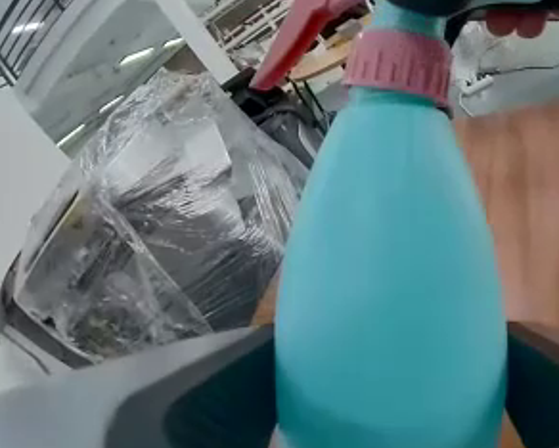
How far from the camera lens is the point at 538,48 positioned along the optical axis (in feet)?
4.195

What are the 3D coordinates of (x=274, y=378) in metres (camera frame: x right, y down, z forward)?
(-0.003, 0.042, 0.079)

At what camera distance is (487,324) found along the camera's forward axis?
55mm

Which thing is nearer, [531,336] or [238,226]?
[531,336]

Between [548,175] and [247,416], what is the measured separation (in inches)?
13.83

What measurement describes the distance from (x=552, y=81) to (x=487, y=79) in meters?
0.477

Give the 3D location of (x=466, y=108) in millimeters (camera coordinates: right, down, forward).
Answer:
(1157, -750, 1478)

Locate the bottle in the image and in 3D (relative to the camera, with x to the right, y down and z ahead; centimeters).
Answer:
[391, 280], at (2.3, 1.2, 5.7)

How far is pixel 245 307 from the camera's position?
62.4 centimetres

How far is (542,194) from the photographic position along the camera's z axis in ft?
0.719

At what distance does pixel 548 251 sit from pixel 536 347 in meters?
0.231

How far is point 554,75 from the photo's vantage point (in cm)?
107.0

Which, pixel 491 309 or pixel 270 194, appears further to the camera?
pixel 270 194

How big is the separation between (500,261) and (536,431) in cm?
23.1

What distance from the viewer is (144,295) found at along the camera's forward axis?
0.467 m

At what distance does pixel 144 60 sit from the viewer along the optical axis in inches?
182.49

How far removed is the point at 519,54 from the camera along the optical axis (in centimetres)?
139.3

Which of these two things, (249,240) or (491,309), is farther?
(249,240)
